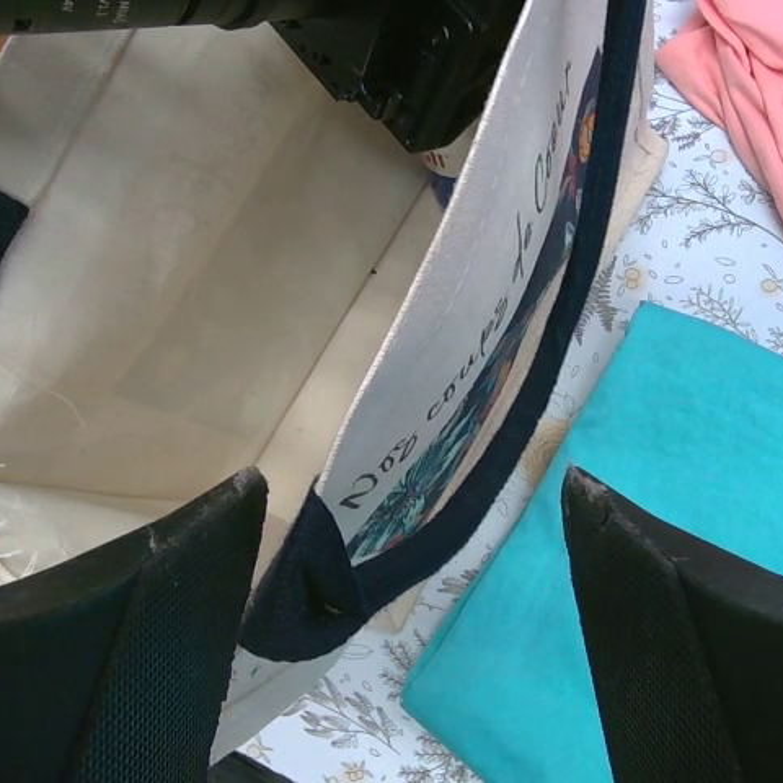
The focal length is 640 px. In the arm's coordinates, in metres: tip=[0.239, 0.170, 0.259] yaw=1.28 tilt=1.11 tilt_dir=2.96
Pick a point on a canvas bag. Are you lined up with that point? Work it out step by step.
Canvas bag: at (142, 310)
Going straight down, the gripper lands at: (502, 522)
Offset right in the image: about -0.134 m
Offset up in the image: about 0.080 m
Image right, in the arm's axes = (cos(yaw), sin(yaw)) = (cos(1.28), sin(1.28)) = (0.287, 0.958)
Image up, in the arm's axes = (-sin(yaw), cos(yaw)) = (-0.958, 0.287)
Move = offset right * image right + offset up * image up = -0.134 * (0.287, 0.958) + 0.080 * (-0.958, 0.287) = (-0.115, -0.105) m
Target = tip + move = (0.239, 0.170) + (-0.115, -0.105) = (0.124, 0.065) m
Distance to move = sqrt((-0.115)^2 + (-0.105)^2) = 0.156 m
Lined up (within 0.02 m)? 0.156 >= 0.02, so no
